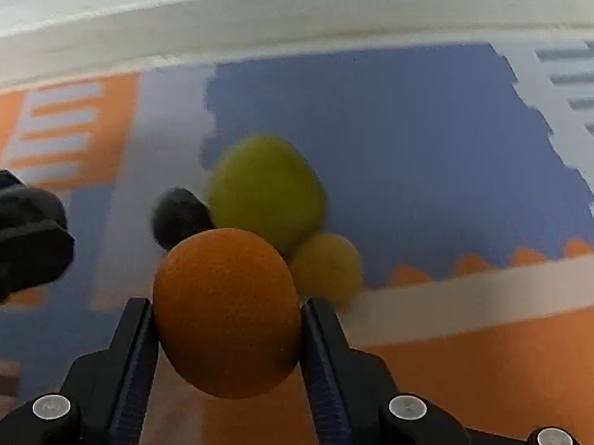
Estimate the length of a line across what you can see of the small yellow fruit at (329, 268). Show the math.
Real span ≈ 2.9 cm
Edges: (291, 256), (363, 280)
Span in the image = sqrt((363 - 291)^2 + (280 - 256)^2) = 76 px
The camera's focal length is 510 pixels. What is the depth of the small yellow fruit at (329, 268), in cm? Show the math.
Depth = focal length * real span / span in the image = 510 * 2.9 / 76 = 19.5 cm
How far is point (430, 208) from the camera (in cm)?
21.9
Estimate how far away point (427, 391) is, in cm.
15.8
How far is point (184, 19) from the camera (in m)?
0.338
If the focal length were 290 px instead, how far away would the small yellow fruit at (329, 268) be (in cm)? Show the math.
Depth = focal length * real span / span in the image = 290 * 2.9 / 76 = 11.1 cm
